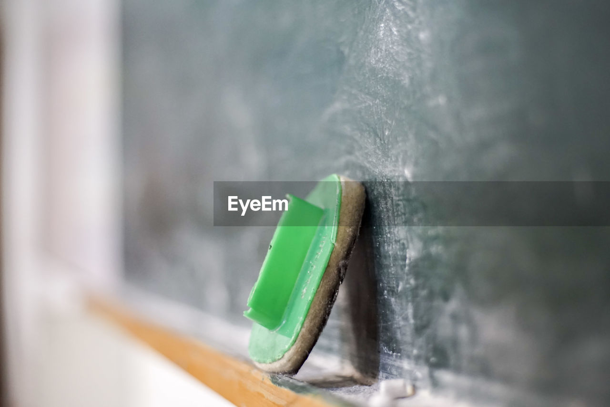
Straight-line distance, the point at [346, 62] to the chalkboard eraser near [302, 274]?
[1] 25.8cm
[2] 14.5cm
2
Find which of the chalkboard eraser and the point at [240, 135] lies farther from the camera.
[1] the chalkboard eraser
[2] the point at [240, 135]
2
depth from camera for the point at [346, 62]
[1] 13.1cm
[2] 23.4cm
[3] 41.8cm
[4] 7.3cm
3
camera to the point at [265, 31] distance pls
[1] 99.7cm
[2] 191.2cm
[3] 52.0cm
3
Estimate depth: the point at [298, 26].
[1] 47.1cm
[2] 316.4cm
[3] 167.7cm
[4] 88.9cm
1
